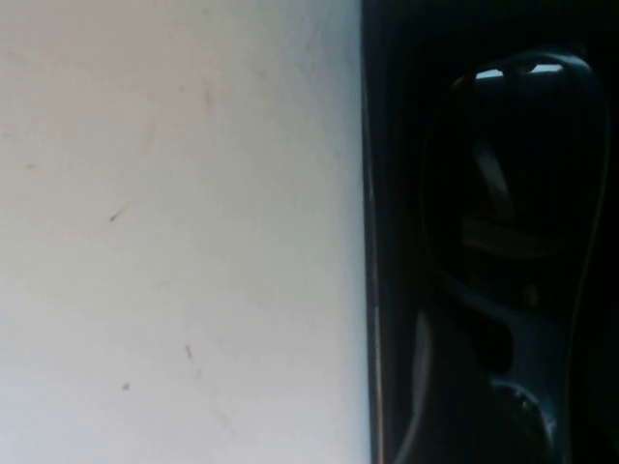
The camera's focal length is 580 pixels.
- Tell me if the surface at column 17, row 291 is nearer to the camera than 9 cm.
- No.
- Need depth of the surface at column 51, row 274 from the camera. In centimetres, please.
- 17.5 cm.
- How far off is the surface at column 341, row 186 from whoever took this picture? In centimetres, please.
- 16.0 cm.
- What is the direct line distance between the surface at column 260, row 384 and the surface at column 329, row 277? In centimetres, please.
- 4.0 cm.
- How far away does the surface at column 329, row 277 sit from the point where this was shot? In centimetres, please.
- 16.7 cm.
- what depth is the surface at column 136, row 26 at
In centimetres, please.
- 15.8 cm.
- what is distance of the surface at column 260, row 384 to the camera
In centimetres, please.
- 17.7 cm.
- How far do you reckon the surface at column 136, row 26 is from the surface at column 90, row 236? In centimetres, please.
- 6.0 cm.
